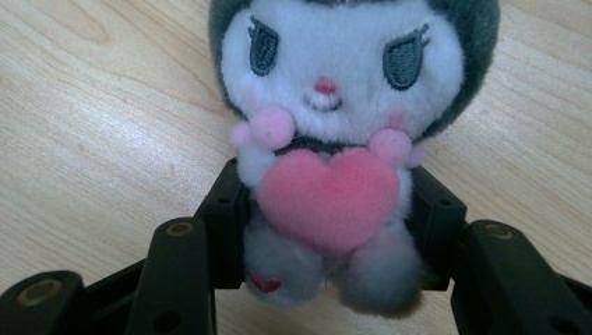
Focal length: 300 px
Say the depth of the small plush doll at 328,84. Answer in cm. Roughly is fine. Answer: Approx. 7 centimetres.
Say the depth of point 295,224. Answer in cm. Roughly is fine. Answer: Approx. 7 centimetres.
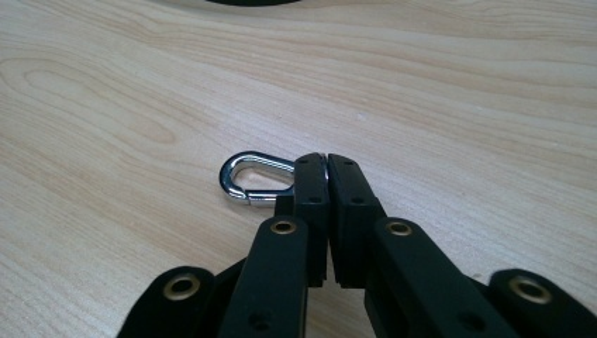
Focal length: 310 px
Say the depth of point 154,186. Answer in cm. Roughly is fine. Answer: Approx. 13 centimetres.
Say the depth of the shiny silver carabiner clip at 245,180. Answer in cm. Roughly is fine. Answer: Approx. 13 centimetres.
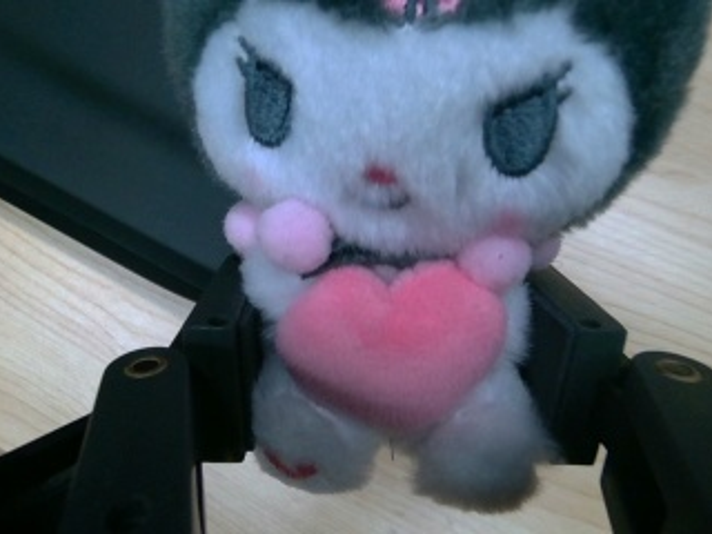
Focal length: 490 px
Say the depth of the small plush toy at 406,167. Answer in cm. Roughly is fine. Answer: Approx. 7 centimetres.
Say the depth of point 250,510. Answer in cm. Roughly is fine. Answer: Approx. 19 centimetres.
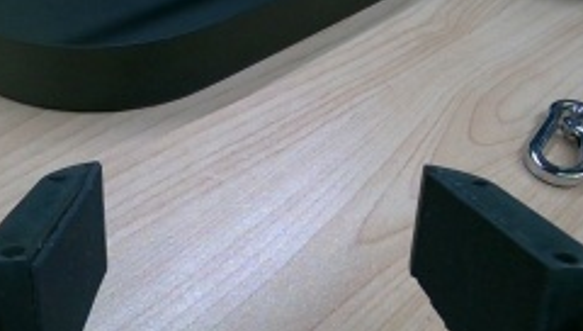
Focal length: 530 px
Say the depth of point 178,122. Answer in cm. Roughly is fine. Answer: Approx. 20 centimetres.
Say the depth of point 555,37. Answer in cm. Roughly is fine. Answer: Approx. 29 centimetres.
